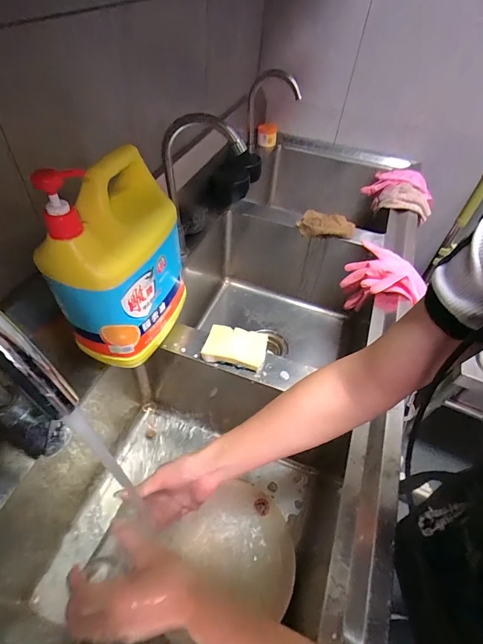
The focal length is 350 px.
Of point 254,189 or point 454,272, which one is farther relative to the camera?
point 254,189

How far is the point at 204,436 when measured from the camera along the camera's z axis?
0.80 m

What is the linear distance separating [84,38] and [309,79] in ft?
2.83

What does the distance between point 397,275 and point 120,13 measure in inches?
26.36

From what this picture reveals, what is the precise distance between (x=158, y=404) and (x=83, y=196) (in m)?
0.52

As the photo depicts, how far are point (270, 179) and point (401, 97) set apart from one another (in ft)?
1.57

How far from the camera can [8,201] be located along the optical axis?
1.455ft

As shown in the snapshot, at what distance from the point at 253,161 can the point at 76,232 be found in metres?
0.74

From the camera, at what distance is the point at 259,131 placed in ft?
3.95

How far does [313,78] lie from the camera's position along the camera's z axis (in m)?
1.18

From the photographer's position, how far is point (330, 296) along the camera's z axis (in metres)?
1.08

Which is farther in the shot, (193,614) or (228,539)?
(228,539)

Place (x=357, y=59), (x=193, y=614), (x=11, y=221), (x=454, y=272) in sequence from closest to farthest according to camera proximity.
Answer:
(x=454, y=272)
(x=193, y=614)
(x=11, y=221)
(x=357, y=59)

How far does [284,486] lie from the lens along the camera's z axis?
2.401 feet

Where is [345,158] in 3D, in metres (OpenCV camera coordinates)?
(0.382, -0.600, 1.297)

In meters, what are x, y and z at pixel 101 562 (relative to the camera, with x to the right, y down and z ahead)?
(-0.139, 0.240, 0.352)

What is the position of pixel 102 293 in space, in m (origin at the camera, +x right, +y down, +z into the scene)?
(-0.178, -0.037, 0.450)

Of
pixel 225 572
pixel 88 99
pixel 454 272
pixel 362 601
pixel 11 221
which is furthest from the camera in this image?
pixel 88 99

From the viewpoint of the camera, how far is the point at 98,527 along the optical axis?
66.0 centimetres

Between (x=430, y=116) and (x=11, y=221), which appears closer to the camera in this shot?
(x=11, y=221)

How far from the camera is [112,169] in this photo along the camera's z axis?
45.6cm

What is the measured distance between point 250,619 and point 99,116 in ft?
3.17

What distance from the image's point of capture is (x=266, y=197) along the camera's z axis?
1.37 metres
